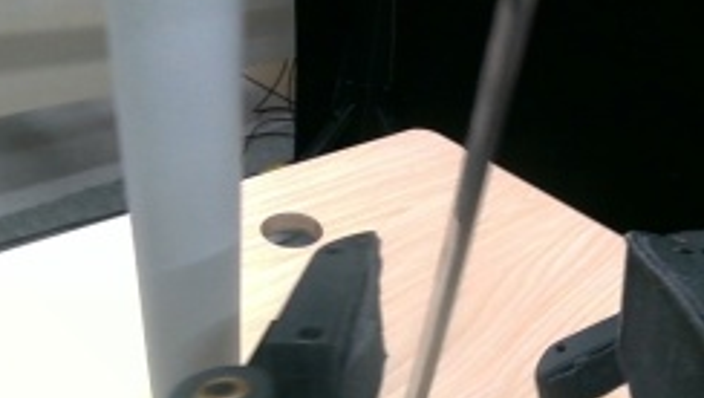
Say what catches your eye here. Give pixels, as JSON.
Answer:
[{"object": "thin handle", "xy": [454, 275]}]

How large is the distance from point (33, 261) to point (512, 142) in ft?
3.398

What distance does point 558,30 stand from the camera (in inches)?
45.75

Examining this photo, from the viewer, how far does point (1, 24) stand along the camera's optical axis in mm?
1372

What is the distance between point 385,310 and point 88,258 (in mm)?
212

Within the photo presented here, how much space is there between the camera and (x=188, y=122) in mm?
111

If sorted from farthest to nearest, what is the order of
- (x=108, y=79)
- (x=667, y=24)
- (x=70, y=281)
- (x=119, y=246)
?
(x=108, y=79)
(x=667, y=24)
(x=119, y=246)
(x=70, y=281)

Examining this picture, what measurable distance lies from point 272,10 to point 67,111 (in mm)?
710

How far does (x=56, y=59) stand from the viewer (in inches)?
57.96

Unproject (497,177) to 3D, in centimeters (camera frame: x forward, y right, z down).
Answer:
(63.5, 15.1, -2.2)

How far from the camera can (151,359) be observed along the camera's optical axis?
13.9 centimetres

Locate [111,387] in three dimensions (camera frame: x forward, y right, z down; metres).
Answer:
(0.374, -0.136, 0.109)

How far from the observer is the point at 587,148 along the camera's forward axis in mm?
1183

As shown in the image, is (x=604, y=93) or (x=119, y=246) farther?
(x=604, y=93)

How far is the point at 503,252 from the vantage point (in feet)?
1.720

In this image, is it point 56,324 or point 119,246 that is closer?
point 56,324

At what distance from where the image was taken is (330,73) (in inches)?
60.45

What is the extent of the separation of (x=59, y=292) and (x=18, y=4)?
1.138 meters
